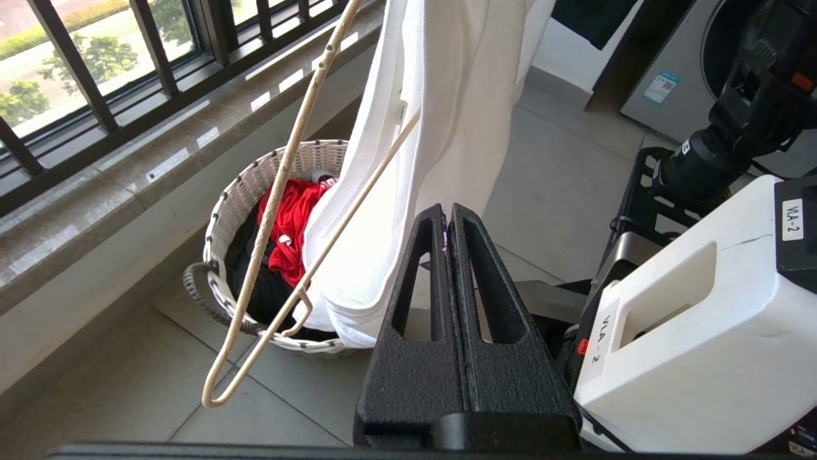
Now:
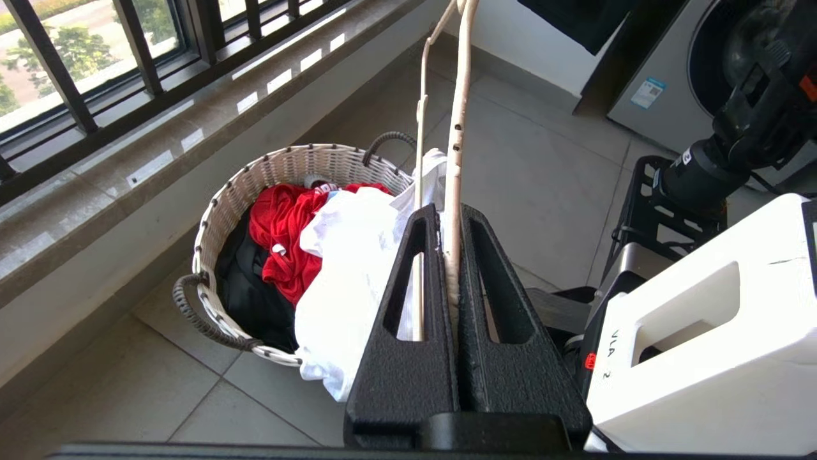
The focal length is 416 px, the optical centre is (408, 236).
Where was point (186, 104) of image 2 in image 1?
[201, 104]
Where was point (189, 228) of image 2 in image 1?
[205, 222]
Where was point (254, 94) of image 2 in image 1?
[266, 94]
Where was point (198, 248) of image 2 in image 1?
[208, 238]
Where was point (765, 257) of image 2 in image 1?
[738, 238]
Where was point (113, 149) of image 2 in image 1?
[134, 147]
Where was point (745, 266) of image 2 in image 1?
[721, 248]
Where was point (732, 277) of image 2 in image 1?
[710, 260]
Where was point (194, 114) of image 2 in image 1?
[209, 114]
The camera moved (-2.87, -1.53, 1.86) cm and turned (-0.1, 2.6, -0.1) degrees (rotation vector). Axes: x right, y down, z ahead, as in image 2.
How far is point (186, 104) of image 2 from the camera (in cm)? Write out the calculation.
In image 1: (201, 104)
Lens distortion: small
Without the rotation = (201, 104) rotated by (0.1, -2.6, 0.1) degrees = (177, 100)
Disparity in x = 177 − 186 = -9 px, too small to triangulate
Depth by eye ≈ 81.2 cm
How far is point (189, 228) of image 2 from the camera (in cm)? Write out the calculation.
In image 1: (205, 222)
Lens distortion: small
Without the rotation = (205, 222) rotated by (0.1, -2.6, 0.1) degrees = (181, 221)
Disparity in x = 181 − 189 = -8 px, too small to triangulate
Depth by eye ≈ 88.5 cm
